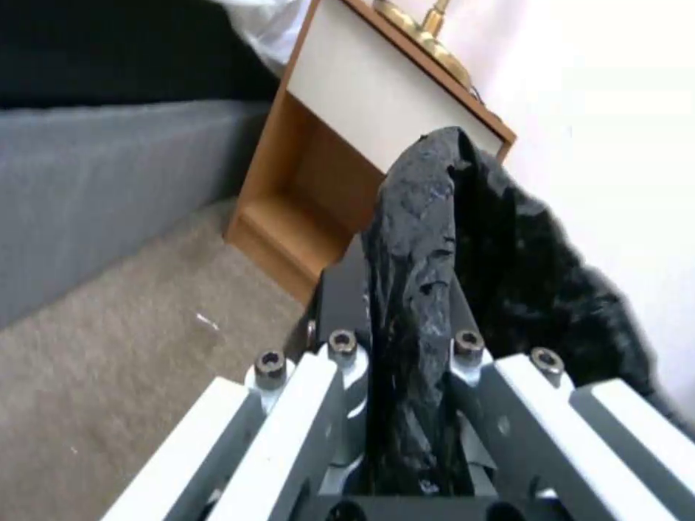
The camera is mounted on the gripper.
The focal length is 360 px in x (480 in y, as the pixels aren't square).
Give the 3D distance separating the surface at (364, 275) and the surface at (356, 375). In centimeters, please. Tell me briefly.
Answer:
Roughly 3.3 cm in a straight line.
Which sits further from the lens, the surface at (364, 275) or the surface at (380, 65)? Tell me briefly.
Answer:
I'd go with the surface at (380, 65).
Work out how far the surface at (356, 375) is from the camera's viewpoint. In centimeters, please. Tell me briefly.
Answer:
8.8 cm or so.
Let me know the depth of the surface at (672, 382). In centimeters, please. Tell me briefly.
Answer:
Its depth is about 94.1 cm.
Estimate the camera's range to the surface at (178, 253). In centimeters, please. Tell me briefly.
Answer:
65.5 cm, roughly.
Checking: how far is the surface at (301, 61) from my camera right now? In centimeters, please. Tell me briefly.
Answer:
Looks like 65.0 cm.
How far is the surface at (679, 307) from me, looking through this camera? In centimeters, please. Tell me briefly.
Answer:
89.4 cm from the camera.
